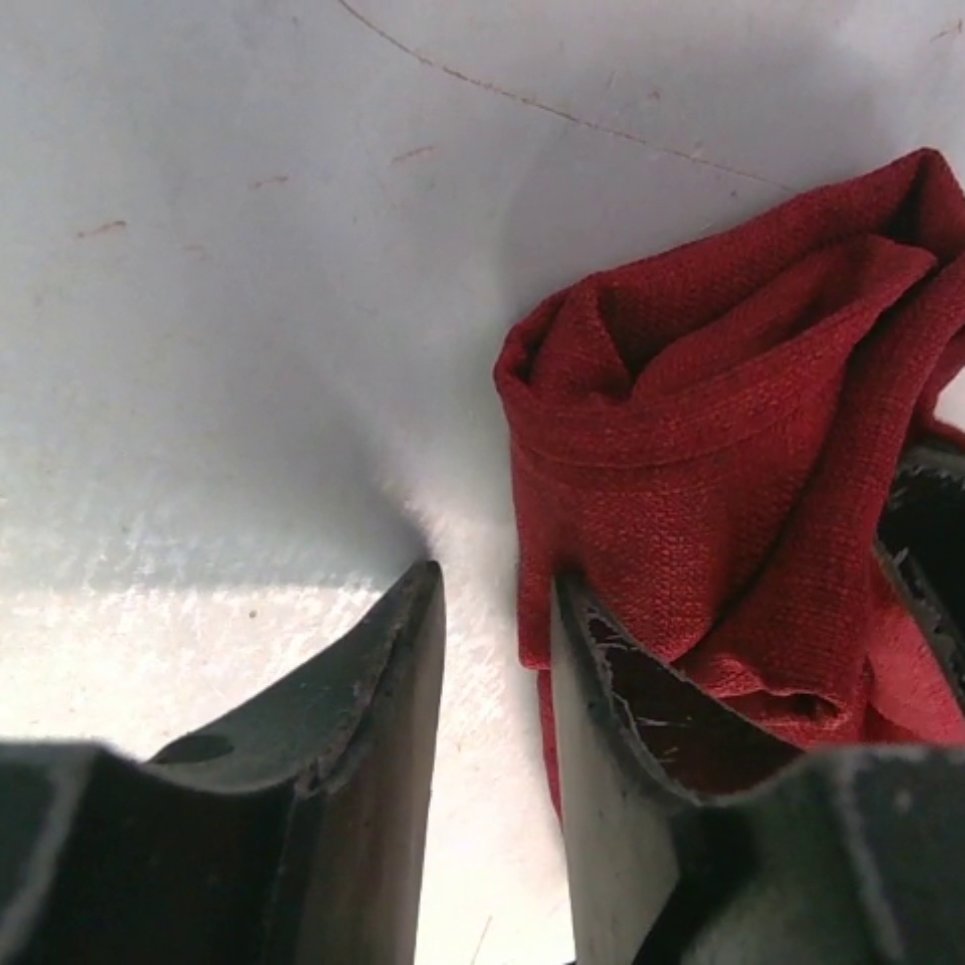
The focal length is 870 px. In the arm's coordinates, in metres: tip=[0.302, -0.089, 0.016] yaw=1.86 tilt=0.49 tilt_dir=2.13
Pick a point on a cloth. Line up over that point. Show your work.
Cloth: at (720, 380)
Going straight down, the gripper lands at: (469, 560)
Gap right in the image ≈ 0.023 m
Gap up in the image ≈ 0.050 m
Image right, in the arm's axes = (cos(yaw), sin(yaw)) = (cos(1.86), sin(1.86)) = (-0.285, 0.958)
Image up, in the arm's axes = (-sin(yaw), cos(yaw)) = (-0.958, -0.285)
Move = gap right × image right + gap up × image up = 0.023 × (-0.285, 0.958) + 0.050 × (-0.958, -0.285) = (-0.054, 0.008) m
Goal = tip + move = (0.302, -0.089) + (-0.054, 0.008) = (0.248, -0.081) m
Distance to move = √((-0.054)² + 0.008²) = 0.055 m
Already lined up (within 0.02 m)? 0.055 ≥ 0.02, so no
